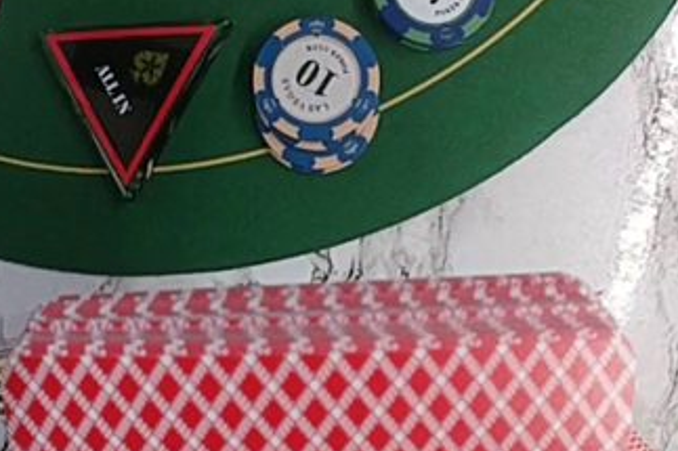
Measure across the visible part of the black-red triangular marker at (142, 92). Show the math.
Actual span ≈ 4.8 cm
Edges: (138, 29), (149, 171)
Apparent span = √((149 − 138)² + (171 − 29)²) = 142 px
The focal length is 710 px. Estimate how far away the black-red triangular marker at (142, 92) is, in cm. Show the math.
Distance from the camera = focal length × actual span / apparent span = 710 × 4.8 / 142 = 24.0 cm
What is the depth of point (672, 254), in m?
0.234
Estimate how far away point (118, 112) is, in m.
0.226
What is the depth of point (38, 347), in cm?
6.3
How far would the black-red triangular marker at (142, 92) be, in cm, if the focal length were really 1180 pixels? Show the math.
Distance from the camera = focal length × actual span / apparent span = 1180 × 4.8 / 142 = 39.9 cm
